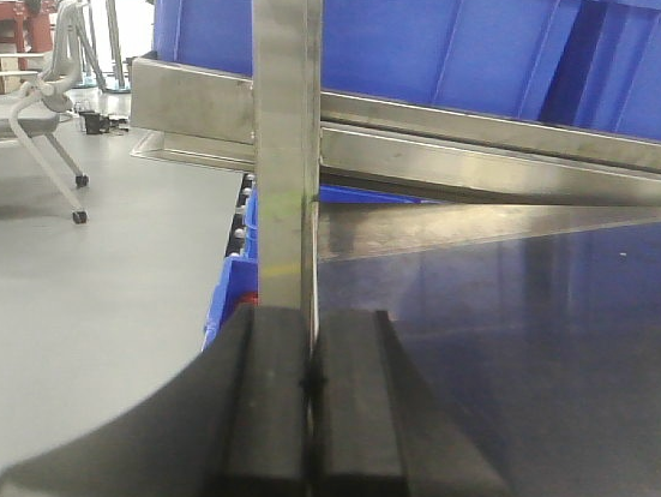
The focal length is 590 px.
Comparing the surface at <152, 269> with the surface at <112, 423>, the nearer to the camera is the surface at <112, 423>.
The camera is separated from the surface at <55, 409> by 49.9 inches.
From where the picture was taken, the surface at <439, 426> is about 3.3 inches away.
The surface at <22, 276> has a depth from the camera of 70.9 inches.
The distance between the lens and the surface at <304, 40> is 20.7 inches.
The estimated depth of the surface at <170, 145> from the camera is 25.2 inches.
